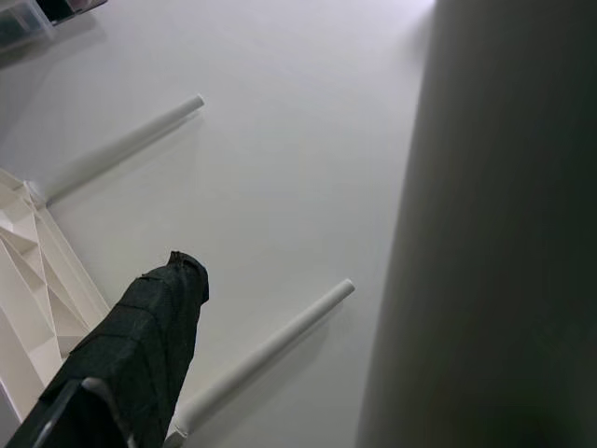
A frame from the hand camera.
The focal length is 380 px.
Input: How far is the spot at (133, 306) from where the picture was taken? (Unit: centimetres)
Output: 7.4 cm from the camera.
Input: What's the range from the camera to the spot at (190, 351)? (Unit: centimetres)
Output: 9.1 cm, roughly.
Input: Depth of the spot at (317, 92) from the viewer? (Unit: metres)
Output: Looks like 0.885 m.
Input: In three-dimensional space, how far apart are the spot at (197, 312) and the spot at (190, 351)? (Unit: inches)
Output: It's about 0.4 in.
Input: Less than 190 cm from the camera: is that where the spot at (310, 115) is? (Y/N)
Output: Y
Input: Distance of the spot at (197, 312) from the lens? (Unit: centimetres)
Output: 9.7 cm.
